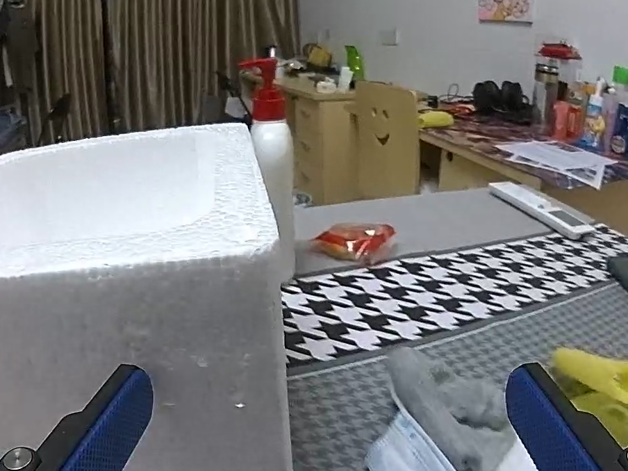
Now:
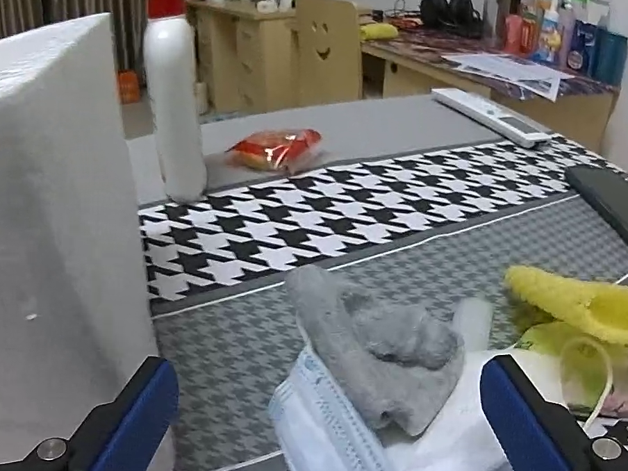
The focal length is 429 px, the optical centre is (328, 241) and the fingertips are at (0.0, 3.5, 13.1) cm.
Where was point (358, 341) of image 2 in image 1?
[444, 405]
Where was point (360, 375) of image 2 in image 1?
[448, 430]
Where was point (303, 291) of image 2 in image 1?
[401, 366]
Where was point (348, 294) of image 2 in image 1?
[435, 369]
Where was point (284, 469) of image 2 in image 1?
out of view
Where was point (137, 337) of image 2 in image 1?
[279, 402]
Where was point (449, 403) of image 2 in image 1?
[508, 455]
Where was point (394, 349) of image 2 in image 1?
[468, 414]
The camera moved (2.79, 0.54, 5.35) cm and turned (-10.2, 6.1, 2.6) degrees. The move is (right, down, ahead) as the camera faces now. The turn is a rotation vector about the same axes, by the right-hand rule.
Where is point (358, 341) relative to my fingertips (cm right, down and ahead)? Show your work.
Match in image 1: (444, 405)
Lens distortion: too large to triangulate
Depth ≈ 15.4 cm
Right of the camera = (x − centre x) × depth / focal length = (358 − 328) × 15.4 / 429 = 1.1 cm
Down from the camera = (y − centre y) × depth / focal length = (341 − 241) × 15.4 / 429 = 3.6 cm
Offset = (right, down, depth) − fingertips = (1.1, 3.6, 15.4) − (0.0, 3.5, 13.1) = (1.1, 0.1, 2.3) cm
Is that point where the fingertips would close? no
